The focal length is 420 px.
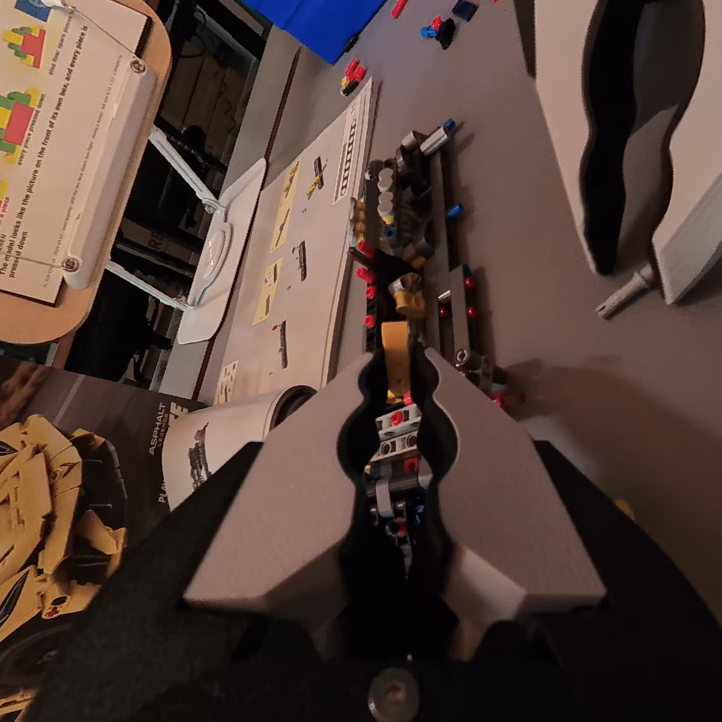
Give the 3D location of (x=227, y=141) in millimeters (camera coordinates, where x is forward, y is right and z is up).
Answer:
(4048, -1125, 1873)

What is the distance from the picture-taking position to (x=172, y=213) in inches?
95.65

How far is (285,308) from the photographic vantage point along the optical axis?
13.96 inches

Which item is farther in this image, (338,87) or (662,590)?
(338,87)

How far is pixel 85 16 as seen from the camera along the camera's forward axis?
1.394ft

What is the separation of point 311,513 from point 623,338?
0.121 m

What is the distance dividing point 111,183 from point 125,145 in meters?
0.038

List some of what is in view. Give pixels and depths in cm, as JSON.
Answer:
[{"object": "lego assembly", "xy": [397, 450], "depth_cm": 17.1}, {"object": "counter", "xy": [687, 445], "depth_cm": 11.1}]

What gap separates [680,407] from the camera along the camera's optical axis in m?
0.116

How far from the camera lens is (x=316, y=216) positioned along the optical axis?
36.3cm

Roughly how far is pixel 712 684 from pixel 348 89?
0.443 metres

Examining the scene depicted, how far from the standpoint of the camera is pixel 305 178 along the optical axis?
408mm

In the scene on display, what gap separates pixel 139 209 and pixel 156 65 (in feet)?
6.183

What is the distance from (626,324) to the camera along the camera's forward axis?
137mm

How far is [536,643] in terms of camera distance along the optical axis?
5.4 centimetres

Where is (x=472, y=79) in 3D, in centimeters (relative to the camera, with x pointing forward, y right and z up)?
(25.6, 6.7, 16.0)
